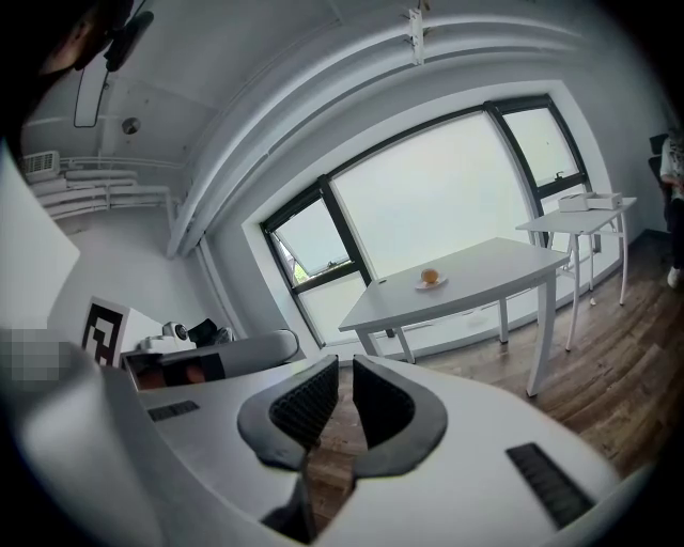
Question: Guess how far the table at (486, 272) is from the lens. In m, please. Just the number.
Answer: 0.485

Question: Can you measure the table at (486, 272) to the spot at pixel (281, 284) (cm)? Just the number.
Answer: 172.4

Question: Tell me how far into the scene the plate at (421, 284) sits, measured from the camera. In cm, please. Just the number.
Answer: 68.0

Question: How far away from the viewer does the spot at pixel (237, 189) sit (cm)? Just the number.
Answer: 123.6

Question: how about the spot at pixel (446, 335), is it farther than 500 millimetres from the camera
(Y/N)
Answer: Y

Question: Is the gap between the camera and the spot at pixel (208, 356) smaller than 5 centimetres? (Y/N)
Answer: N

